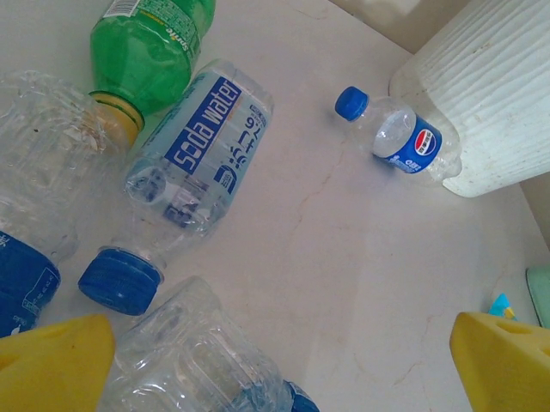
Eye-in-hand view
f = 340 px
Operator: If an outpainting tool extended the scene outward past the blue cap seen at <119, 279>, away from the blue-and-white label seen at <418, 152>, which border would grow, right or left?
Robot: left
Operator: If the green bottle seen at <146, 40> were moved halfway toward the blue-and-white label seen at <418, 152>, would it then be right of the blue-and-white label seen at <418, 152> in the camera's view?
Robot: no
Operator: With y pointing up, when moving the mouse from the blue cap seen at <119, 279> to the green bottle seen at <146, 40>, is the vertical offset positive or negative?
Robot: positive
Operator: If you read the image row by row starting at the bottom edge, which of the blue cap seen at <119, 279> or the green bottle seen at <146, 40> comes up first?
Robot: the blue cap
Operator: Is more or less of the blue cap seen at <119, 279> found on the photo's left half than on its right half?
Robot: more
